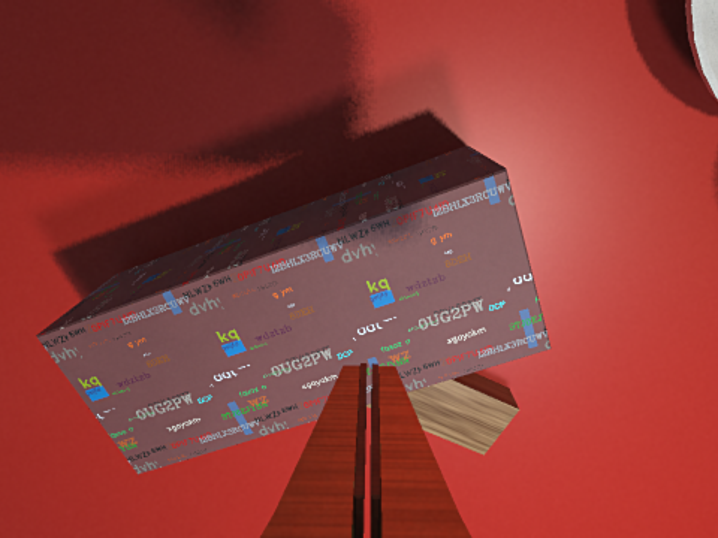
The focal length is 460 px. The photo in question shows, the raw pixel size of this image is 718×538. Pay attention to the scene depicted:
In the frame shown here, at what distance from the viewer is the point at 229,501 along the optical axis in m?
0.311

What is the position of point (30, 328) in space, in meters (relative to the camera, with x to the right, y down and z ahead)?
(-0.185, 0.033, 0.262)

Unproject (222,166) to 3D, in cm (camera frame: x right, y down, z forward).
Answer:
(-6.7, -5.0, 22.7)

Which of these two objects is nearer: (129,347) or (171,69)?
(129,347)

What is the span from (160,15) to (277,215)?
0.329 feet

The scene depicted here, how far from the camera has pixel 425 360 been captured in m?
0.189

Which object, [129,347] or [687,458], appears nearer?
[129,347]

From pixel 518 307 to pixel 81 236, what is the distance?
8.60 inches

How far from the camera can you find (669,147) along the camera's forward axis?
0.220 metres

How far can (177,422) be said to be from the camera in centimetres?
20.2

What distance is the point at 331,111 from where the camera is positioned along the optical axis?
216 mm

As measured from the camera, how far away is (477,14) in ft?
0.656

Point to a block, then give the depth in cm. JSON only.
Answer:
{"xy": [465, 410], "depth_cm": 25.6}

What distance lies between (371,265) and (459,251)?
3.4 centimetres

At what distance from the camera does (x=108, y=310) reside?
183 millimetres

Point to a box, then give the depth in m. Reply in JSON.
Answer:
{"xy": [305, 311], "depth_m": 0.181}

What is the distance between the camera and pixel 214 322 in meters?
0.183

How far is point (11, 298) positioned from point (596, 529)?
0.400 m
